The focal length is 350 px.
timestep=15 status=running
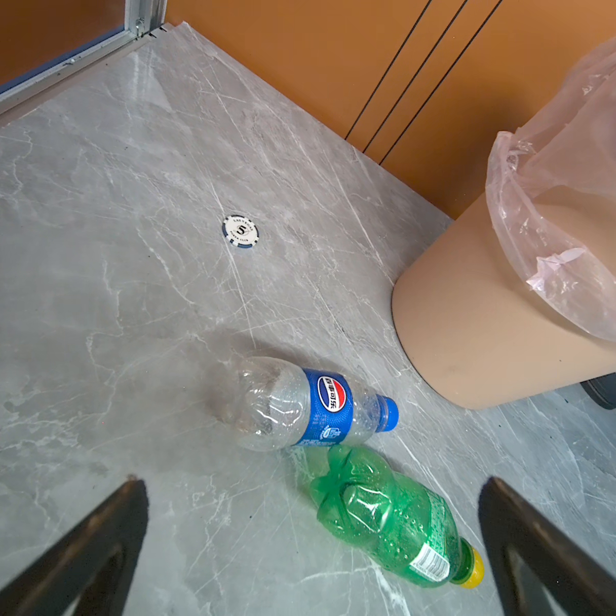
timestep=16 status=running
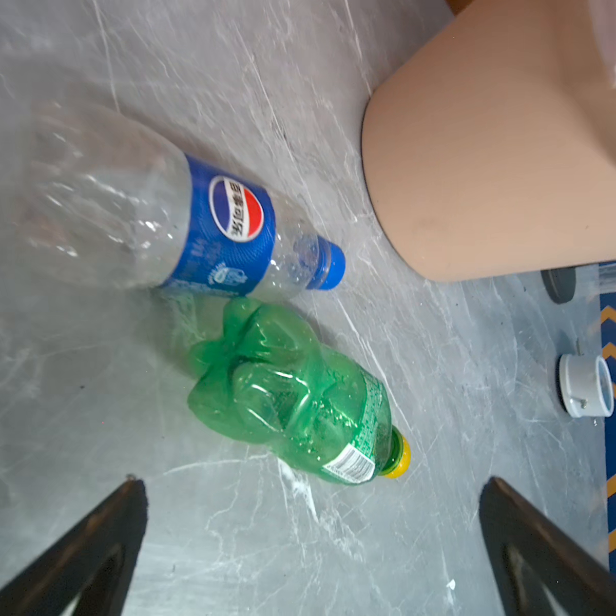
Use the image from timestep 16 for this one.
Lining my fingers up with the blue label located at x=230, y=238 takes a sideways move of 3.3 centimeters to the left.
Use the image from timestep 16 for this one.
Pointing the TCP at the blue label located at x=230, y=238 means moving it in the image up.
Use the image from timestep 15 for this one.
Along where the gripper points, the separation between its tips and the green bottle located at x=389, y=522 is 8.2 centimeters.
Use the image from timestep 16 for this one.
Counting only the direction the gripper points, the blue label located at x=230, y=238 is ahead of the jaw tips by 7.7 centimeters.
